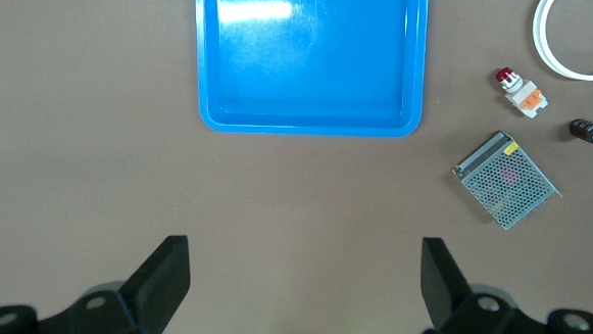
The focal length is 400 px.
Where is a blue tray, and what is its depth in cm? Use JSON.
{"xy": [311, 38], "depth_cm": 59.8}
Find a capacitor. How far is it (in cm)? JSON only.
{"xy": [584, 130], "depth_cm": 57.1}
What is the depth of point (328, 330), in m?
0.686
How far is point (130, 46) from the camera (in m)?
0.610
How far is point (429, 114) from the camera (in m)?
0.613
